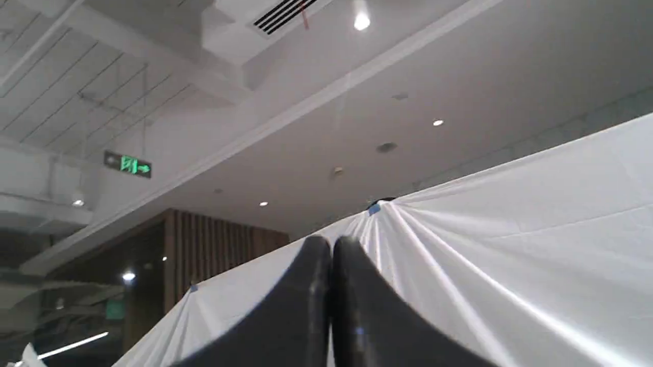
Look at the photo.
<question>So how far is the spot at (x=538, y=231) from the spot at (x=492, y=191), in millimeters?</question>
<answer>115</answer>
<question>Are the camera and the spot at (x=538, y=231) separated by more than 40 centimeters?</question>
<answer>Yes.</answer>
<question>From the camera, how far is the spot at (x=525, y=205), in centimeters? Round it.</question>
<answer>91</answer>
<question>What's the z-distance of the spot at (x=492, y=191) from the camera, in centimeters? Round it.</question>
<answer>94</answer>
